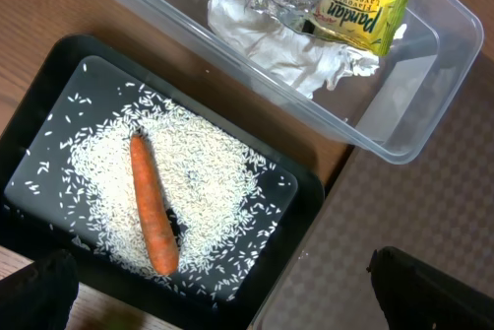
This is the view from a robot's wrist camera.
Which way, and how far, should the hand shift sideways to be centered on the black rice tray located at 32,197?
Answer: 176 millimeters left.
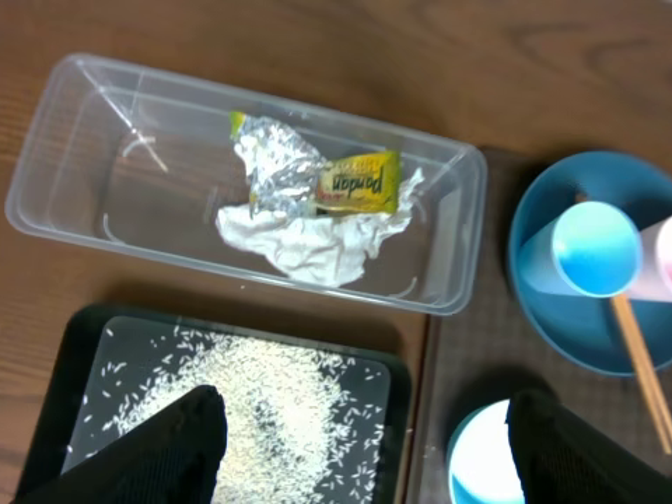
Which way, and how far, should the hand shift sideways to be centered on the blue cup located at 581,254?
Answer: 189 millimeters right.
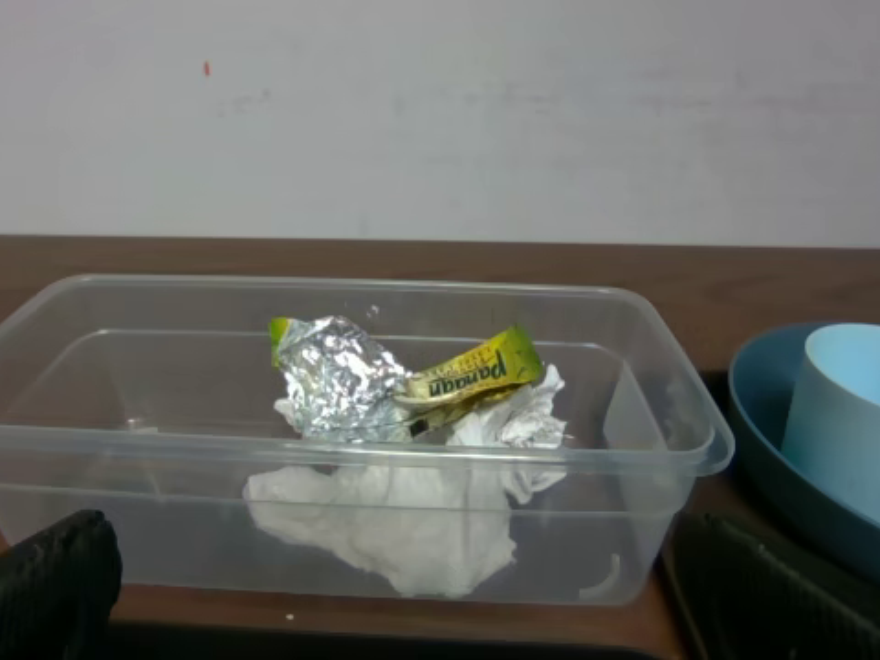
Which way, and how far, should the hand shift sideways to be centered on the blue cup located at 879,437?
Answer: 207 millimeters right.
